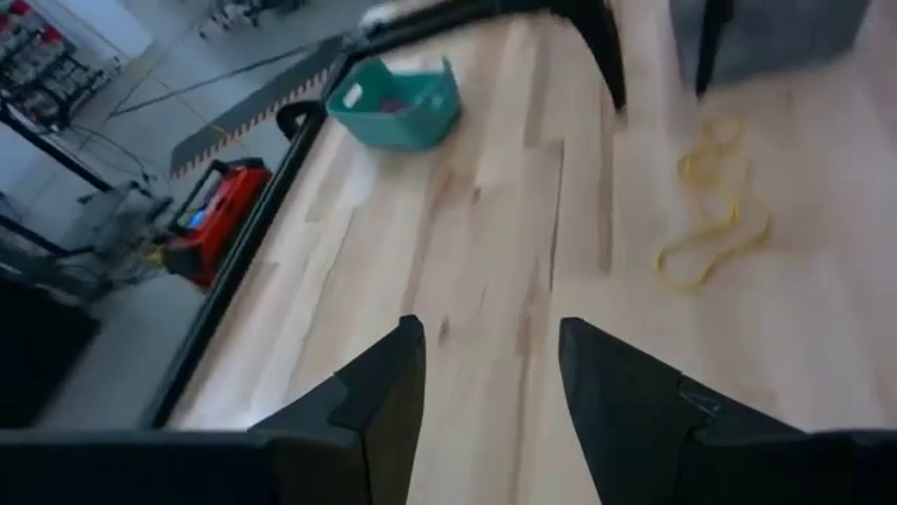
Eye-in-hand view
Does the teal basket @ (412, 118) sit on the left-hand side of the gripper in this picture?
Yes.
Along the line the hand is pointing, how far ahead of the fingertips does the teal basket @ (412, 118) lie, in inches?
16
